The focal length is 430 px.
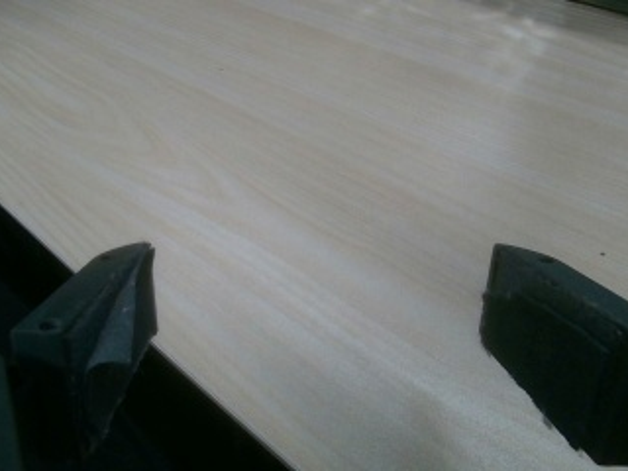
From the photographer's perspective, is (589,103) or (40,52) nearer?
(589,103)

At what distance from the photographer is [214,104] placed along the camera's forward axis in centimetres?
21.8

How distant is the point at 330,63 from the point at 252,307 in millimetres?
148

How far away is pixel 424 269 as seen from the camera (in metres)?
0.161

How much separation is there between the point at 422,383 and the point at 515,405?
0.027 meters

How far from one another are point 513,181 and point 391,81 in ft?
0.268

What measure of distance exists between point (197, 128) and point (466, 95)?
13.3 centimetres

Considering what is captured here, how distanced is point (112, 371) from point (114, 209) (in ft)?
0.406

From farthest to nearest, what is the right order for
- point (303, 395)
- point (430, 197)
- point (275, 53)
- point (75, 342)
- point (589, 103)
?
point (275, 53), point (589, 103), point (430, 197), point (303, 395), point (75, 342)

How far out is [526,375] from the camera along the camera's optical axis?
8.7cm

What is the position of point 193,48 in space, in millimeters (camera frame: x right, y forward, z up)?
(-72, 249, 112)

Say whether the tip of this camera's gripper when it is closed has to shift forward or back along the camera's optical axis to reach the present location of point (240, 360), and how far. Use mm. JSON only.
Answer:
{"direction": "forward", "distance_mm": 30}

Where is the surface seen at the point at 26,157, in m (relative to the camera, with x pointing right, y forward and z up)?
(-0.144, 0.201, 0.039)

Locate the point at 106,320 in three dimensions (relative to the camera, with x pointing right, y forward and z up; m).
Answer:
(-0.036, 0.072, -0.015)

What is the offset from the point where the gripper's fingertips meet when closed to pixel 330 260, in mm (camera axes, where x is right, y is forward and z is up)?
(7, 51, -1)

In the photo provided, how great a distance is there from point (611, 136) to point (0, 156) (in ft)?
0.945

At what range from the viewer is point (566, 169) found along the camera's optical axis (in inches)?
7.35

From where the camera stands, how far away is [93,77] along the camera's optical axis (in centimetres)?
23.7

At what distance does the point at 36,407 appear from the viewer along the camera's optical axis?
6.1 centimetres

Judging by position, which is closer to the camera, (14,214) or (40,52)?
(14,214)

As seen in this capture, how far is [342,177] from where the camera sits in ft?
0.613

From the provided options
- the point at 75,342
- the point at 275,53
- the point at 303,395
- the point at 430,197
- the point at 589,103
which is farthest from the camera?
the point at 275,53

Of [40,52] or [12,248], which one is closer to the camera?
[12,248]

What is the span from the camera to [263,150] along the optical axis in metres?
0.198

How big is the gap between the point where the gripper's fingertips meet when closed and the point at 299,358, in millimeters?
45

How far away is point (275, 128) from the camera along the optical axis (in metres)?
0.206

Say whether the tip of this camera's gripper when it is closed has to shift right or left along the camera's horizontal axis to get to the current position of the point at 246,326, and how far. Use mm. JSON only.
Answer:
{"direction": "left", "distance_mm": 23}
